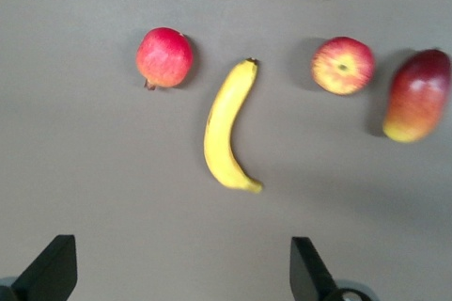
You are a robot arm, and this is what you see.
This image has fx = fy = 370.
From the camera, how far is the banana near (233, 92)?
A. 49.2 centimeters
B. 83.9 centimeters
A
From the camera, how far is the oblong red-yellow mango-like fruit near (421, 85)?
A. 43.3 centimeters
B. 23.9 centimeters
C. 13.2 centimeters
A
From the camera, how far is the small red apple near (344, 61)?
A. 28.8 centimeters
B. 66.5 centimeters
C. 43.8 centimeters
C
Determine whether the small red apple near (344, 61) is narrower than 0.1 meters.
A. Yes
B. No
A
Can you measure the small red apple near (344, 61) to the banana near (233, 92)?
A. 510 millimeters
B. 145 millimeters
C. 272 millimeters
B
